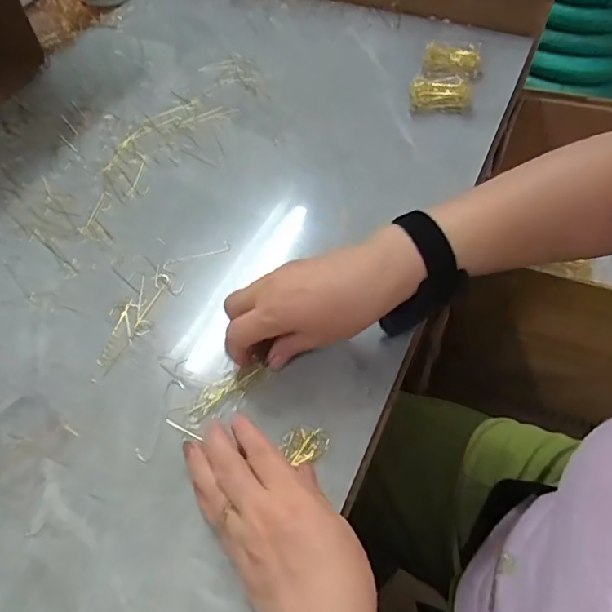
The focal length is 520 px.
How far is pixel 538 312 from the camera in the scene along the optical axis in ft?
1.98

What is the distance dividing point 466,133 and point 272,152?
0.22m

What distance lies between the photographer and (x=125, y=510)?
36.1 cm

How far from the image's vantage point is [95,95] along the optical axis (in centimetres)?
66.6

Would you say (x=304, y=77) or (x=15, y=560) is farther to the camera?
(x=304, y=77)

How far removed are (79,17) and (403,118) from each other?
56.8 cm

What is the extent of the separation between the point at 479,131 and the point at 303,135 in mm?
201

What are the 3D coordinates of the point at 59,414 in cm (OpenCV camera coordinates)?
(-18.6, 8.1, 40.1)

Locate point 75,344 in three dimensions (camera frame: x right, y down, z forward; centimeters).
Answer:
(-19.2, 3.1, 43.8)

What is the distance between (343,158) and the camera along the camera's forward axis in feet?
1.89

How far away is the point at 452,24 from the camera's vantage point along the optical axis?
2.408 ft

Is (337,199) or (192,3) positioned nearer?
(337,199)

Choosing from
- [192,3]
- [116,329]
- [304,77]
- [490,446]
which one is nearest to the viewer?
[116,329]

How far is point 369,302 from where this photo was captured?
35.4 centimetres

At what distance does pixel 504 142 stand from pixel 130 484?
2.118ft

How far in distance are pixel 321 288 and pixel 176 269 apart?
0.18m

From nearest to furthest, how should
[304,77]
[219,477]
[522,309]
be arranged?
[219,477] → [522,309] → [304,77]

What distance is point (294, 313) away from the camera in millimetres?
357

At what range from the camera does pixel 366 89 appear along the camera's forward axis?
25.70 inches

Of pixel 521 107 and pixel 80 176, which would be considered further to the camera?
pixel 521 107

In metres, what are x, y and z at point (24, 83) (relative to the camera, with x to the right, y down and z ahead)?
(-0.384, -0.304, 0.701)

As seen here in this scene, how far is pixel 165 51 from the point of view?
71.9 cm

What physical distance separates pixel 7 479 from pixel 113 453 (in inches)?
2.80
